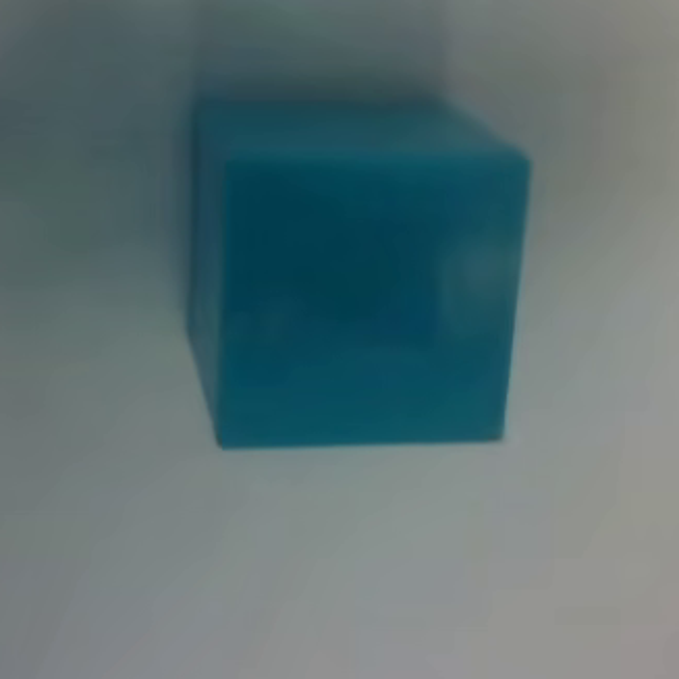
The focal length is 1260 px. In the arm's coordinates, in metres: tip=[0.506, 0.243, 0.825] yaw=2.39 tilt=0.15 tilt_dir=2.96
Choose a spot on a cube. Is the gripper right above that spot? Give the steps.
Cube: pixel (360, 270)
Spot straight below the gripper: (217, 397)
Offset right in the image ≈ 0.019 m
Offset up in the image ≈ 0.016 m
Image right, in the arm's axes = (cos(yaw), sin(yaw)) = (cos(2.39), sin(2.39)) = (-0.731, 0.683)
Image up, in the arm's axes = (-sin(yaw), cos(yaw)) = (-0.683, -0.731)
Move = offset right × image right + offset up × image up = 0.019 × (-0.731, 0.683) + 0.016 × (-0.683, -0.731) = (-0.025, 0.001) m
Target = tip + move = (0.506, 0.243) + (-0.025, 0.001) = (0.481, 0.244) m
Distance to move = √((-0.025)² + 0.001²) = 0.025 m
Lined up (within 0.02 m)? 0.025 ≥ 0.02, so no
